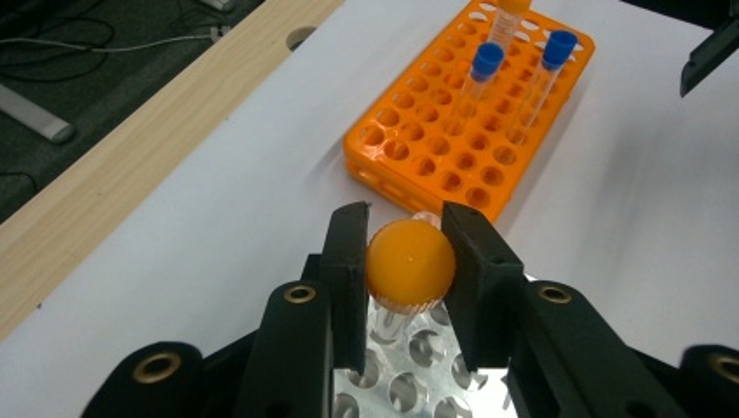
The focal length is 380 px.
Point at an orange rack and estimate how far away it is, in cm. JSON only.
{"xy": [427, 168], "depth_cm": 28.1}
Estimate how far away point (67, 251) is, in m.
0.30
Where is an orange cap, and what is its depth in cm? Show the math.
Location: (408, 251)
Endpoints: (410, 220), (410, 312)
Apparent size = 312 − 220 = 92 px
Physical size ≈ 2.2 cm
Depth = focal length × physical size / apparent size = 380 × 2.2 / 92 = 9.1 cm
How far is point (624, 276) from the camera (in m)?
0.29
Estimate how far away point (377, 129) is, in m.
0.29
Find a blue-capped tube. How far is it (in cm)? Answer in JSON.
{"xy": [563, 39], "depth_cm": 22.3}
